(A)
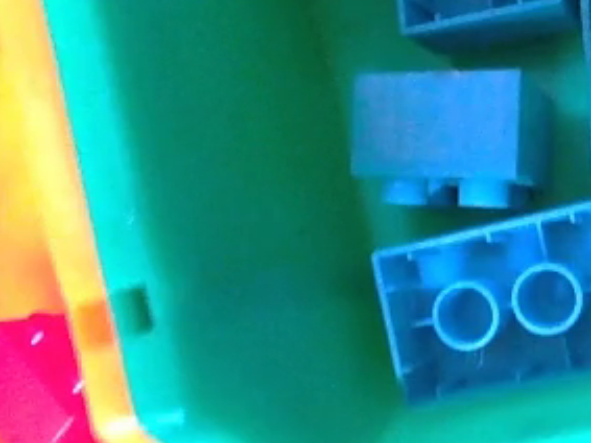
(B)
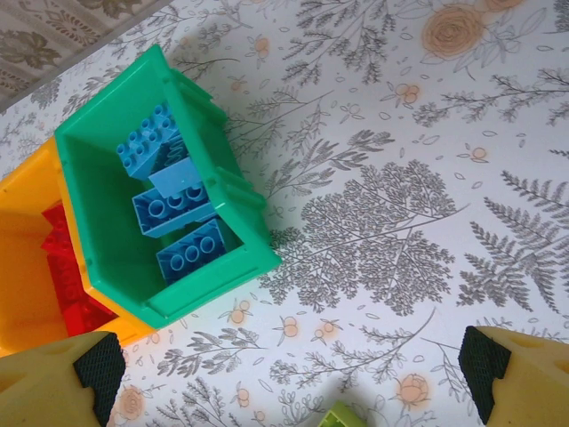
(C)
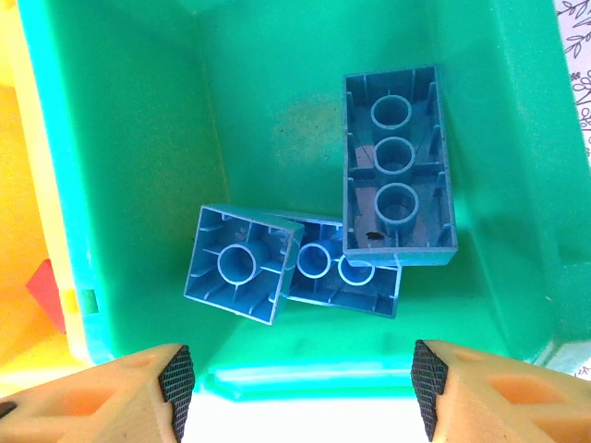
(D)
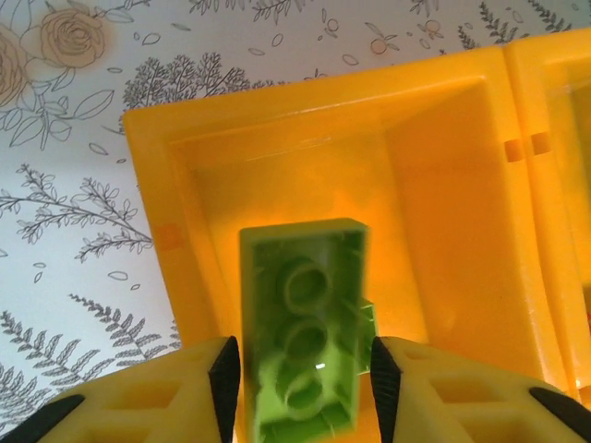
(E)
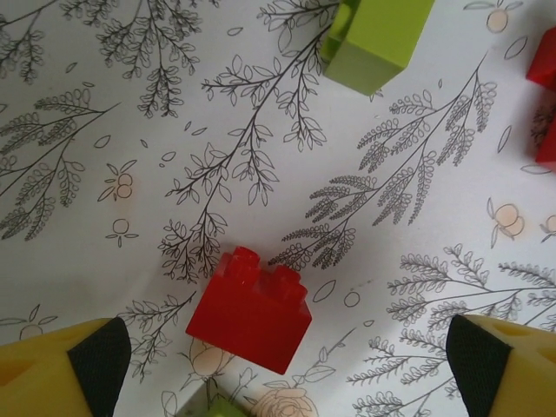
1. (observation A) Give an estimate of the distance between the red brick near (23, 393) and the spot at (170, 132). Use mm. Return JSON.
{"value_mm": 95}
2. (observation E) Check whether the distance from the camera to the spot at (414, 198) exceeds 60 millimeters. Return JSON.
{"value": true}
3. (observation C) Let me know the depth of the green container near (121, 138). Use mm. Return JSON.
{"value_mm": 116}
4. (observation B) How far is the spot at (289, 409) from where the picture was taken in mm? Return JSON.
{"value_mm": 257}
